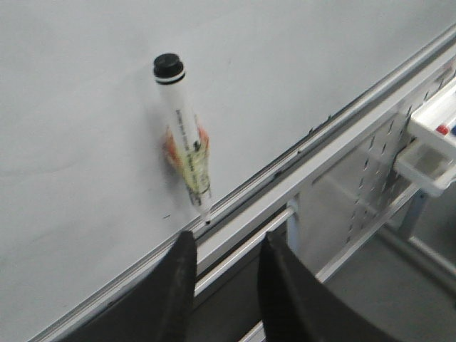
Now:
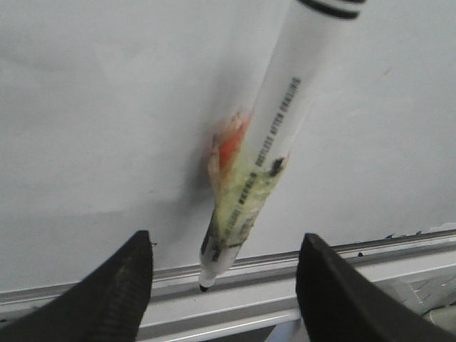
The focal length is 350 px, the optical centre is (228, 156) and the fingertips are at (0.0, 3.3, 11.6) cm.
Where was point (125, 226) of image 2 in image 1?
[146, 216]
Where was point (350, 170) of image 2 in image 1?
[251, 112]
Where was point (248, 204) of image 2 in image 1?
[196, 169]
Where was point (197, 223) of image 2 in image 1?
[183, 192]
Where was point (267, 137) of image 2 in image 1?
[183, 137]
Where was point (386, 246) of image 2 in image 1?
[313, 136]
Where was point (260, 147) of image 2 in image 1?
[182, 142]
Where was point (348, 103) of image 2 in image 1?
[220, 87]
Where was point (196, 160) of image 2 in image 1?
[162, 161]
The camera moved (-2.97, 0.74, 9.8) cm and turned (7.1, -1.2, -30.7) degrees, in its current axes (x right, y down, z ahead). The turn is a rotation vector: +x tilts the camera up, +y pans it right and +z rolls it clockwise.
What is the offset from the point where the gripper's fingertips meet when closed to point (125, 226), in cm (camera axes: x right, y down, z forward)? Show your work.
Match in image 1: (146, 216)
Lens distortion: small
Without the rotation = (146, 216) rotated by (-7.1, 1.2, 30.7) degrees = (121, 209)
Parallax in y = 209 - 226 = -17 px
Pixels from centre = 209 - 156 = 53 px
Depth = (focal length · move down - pixels from centre · move ahead) / parallax = (350 · 0.74 - 53 · 9.8) / (-17) = (259 - 519.4) / (-17) = -260.4 / (-17) = 15.3 cm
Right of the camera = (x - centre x) · depth / focal length = (125 - 228) · 15.3 / 350 = -4.5 cm
Down from the camera = (y - centre y) · depth / focal length = (226 - 156) · 15.3 / 350 = 3.1 cm
Offset = (right, down, depth) - fingertips = (-4.5, 3.1, 15.3) - (0.0, 3.3, 11.6) = (-4.5, -0.2, 3.7) cm
Is that point where the fingertips would close? no
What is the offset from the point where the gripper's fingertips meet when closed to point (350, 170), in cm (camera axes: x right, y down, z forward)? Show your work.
Match in image 1: (251, 112)
Lens distortion: small
Without the rotation = (251, 112) rotated by (-7.1, 1.2, 30.7) degrees = (266, 173)
Parallax in x = 266 - 350 = -84 px
Pixels from centre = 266 - 228 = 38 px
Depth = (focal length · move right - pixels from centre · move ahead) / parallax = (350 · (-2.97) - 38 · 9.8) / (-84) = (-1039.5 - 372.4) / (-84) = -1411.9 / (-84) = 16.8 cm
Right of the camera = (x - centre x) · depth / focal length = (350 - 228) · 16.8 / 350 = 5.9 cm
Down from the camera = (y - centre y) · depth / focal length = (170 - 156) · 16.8 / 350 = 0.7 cm
Offset = (right, down, depth) - fingertips = (5.9, 0.7, 16.8) - (0.0, 3.3, 11.6) = (5.9, -2.6, 5.2) cm
Is that point where the fingertips would close? no
